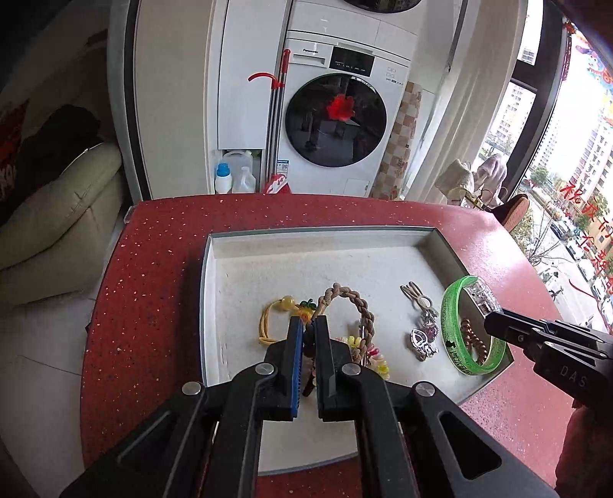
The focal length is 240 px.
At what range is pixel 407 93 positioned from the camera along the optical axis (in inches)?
36.14

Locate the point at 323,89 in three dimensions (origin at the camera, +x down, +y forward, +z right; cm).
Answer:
(-75.4, 83.2, 6.1)

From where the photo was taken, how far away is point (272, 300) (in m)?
0.220

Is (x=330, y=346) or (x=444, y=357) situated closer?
(x=330, y=346)

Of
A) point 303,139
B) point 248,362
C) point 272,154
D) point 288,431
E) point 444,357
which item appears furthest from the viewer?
point 303,139

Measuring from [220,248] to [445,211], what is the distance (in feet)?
1.348

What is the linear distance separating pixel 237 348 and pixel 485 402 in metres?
0.264

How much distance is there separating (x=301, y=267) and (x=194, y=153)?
71.2 centimetres

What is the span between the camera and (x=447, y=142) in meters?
0.925

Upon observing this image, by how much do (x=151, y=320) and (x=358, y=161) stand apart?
47.43 inches

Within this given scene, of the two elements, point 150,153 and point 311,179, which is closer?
point 150,153

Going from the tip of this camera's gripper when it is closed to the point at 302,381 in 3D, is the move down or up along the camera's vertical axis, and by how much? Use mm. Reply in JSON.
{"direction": "down", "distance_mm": 58}

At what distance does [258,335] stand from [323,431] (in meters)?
0.099

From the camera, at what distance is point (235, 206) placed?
1.020 ft

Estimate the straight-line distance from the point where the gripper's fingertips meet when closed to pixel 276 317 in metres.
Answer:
0.085

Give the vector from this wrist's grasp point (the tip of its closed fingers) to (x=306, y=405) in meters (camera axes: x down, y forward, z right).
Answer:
(0.077, 0.030, -0.002)

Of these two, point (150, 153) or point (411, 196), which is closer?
point (150, 153)

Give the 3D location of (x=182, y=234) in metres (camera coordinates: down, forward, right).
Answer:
(-0.034, 0.263, -0.157)

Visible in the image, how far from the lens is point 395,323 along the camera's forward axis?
8.74 inches

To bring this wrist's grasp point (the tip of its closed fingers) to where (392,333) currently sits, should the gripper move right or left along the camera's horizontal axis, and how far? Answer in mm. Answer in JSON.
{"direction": "right", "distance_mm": 81}

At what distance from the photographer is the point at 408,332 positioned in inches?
8.53

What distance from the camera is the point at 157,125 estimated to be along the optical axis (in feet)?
1.890

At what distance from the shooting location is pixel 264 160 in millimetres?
952

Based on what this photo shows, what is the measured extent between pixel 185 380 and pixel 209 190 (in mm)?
847

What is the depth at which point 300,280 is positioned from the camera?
24.1 cm

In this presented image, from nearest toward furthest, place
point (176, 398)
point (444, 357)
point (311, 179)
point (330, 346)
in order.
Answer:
point (176, 398) → point (330, 346) → point (444, 357) → point (311, 179)

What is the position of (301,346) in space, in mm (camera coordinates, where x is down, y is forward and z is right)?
(38, 101, -3)
